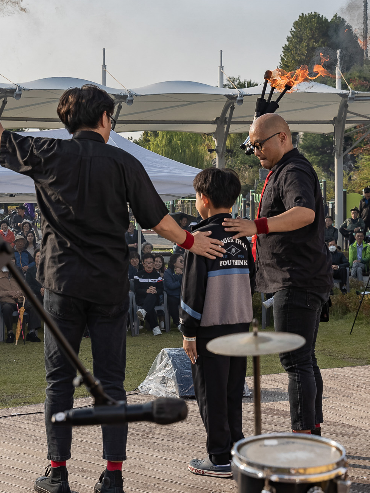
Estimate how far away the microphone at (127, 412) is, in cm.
211.1
